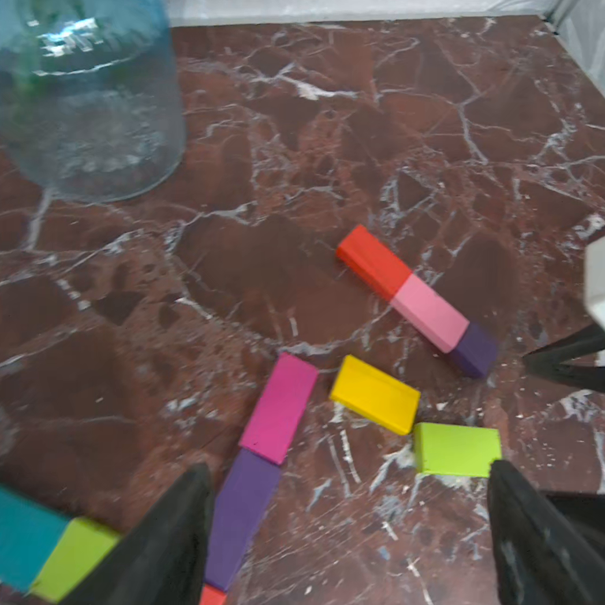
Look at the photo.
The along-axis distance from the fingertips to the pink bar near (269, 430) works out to 11.1 cm.
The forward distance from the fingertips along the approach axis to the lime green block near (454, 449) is 12.2 cm.
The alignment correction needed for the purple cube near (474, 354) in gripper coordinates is 9.8 cm to the right and 11.0 cm down.
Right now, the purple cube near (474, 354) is 23.2 cm from the gripper tips.
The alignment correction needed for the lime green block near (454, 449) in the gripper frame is 7.3 cm to the right and 14.1 cm down.
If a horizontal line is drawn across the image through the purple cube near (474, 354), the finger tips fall below it.
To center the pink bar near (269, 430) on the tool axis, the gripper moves 5.0 cm to the left and 11.0 cm down.
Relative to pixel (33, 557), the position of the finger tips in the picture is higher.
